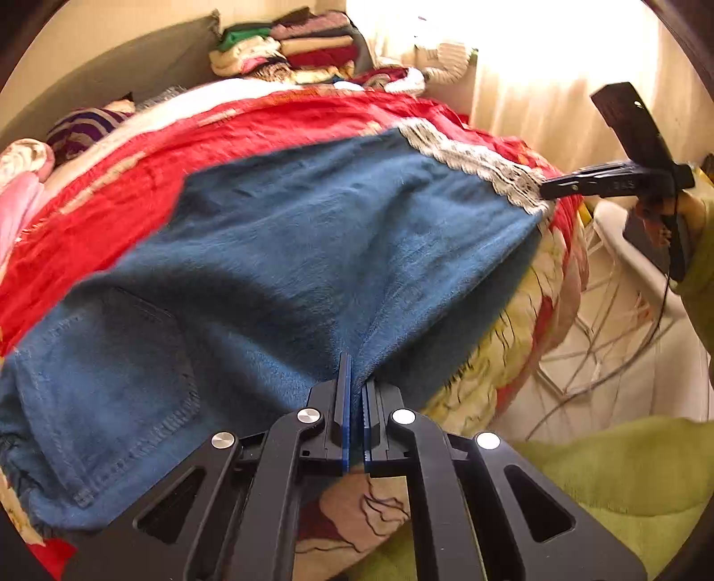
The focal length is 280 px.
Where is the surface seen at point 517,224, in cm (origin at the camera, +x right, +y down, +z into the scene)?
(13.2, -5.7, 18.9)

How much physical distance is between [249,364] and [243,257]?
5.5cm

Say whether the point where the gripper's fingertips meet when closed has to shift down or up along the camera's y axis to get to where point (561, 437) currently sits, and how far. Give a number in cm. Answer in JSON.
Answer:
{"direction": "down", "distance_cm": 38.3}

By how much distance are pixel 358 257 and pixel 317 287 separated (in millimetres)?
32

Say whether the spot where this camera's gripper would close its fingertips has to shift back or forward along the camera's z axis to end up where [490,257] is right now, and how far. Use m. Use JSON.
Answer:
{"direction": "forward", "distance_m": 0.027}

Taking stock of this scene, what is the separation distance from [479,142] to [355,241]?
13.81 inches

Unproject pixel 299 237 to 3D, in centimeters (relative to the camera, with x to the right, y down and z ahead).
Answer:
(-3.1, -3.2, 15.1)

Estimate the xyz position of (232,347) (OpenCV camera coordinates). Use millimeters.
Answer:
(-58, 25, 118)

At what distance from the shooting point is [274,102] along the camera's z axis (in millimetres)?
418

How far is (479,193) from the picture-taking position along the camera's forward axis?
214mm

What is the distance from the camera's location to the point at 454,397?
134 millimetres

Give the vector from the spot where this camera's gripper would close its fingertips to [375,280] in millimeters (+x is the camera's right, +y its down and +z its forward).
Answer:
(12, -42, 20)

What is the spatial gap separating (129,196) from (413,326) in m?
0.340

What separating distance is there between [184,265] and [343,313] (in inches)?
3.48

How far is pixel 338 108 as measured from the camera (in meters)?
0.377

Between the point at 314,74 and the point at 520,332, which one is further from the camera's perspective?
the point at 314,74

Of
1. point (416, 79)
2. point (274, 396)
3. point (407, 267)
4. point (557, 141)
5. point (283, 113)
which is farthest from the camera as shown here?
point (416, 79)

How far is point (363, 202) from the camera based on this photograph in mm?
175

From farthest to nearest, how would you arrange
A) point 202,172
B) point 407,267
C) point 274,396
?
1. point 202,172
2. point 407,267
3. point 274,396

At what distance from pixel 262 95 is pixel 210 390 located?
0.784 meters

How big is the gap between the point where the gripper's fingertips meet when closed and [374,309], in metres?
0.031

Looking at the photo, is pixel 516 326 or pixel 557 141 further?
pixel 557 141

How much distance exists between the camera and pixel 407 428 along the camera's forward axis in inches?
2.79

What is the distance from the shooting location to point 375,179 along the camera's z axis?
19.9cm

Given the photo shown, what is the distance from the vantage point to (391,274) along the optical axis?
0.505ft

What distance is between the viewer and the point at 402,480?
0.368 ft

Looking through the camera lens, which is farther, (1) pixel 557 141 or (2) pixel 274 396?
(1) pixel 557 141
